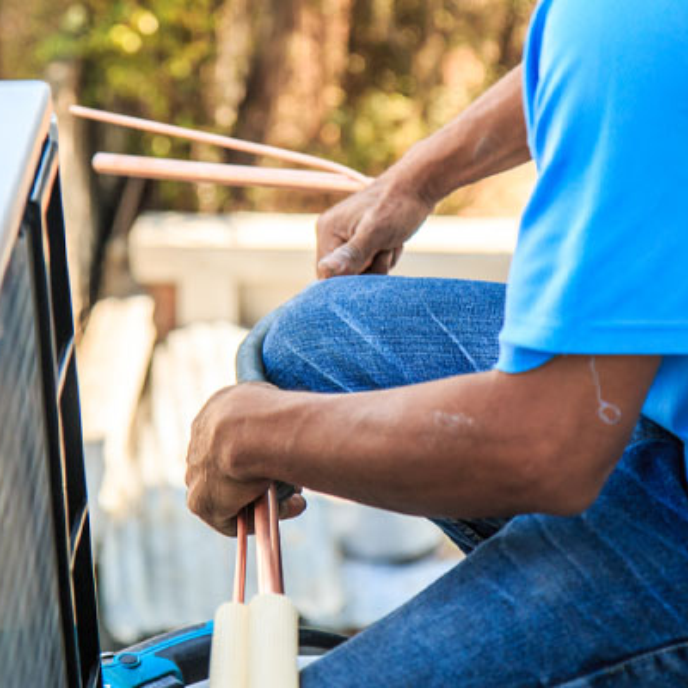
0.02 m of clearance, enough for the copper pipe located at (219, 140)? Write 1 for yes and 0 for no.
1
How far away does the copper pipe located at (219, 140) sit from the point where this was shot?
1.88 m
